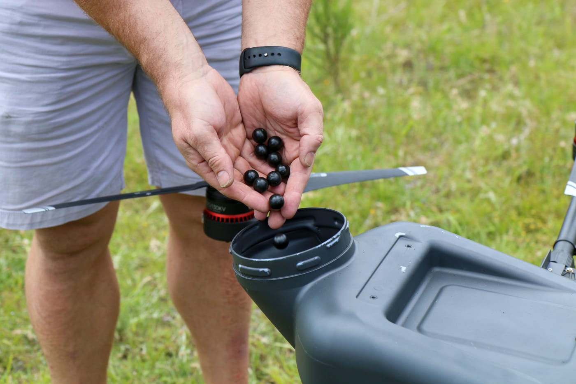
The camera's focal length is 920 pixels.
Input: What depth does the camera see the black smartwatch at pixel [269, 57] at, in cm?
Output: Around 102.1 centimeters.
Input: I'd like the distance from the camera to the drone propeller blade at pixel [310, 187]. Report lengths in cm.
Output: Around 98.6 centimeters.
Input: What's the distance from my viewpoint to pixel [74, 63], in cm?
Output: Around 106.4 centimeters.
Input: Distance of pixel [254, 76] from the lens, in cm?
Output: Around 103.2 centimeters.
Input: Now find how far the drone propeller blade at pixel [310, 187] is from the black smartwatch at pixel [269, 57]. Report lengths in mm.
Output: Around 155 millimeters.
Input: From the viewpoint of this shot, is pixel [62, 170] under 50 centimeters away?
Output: Nope.
